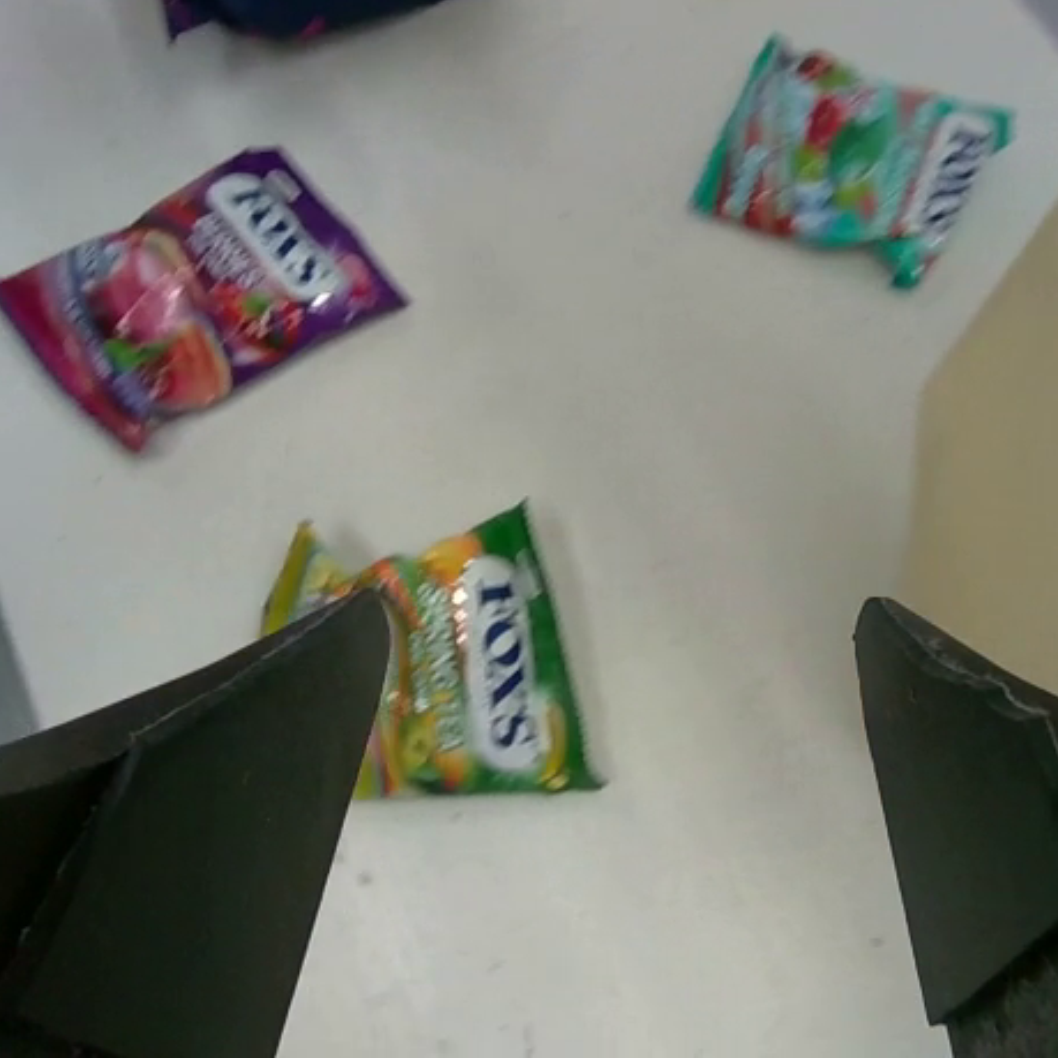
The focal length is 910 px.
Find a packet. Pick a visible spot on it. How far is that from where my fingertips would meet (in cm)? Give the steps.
Where the fingertips would meet: at (619, 619), depth ≈ 14.9 cm
Packet: at (162, 314), depth ≈ 46.1 cm
Ahead = object depth − fingertip depth = 46.1 − 14.9 = 31.2 cm
Right of the fingertips ≈ -24.8 cm
Down from the fingertips ≈ -12.1 cm
Straight-line distance = √(ahead² + right² + down²) = √(31.2² + (-24.8)² + (-12.1)²) = 41.7 cm
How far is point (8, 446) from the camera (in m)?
0.465
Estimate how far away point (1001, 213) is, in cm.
54.5
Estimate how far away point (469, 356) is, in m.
0.495
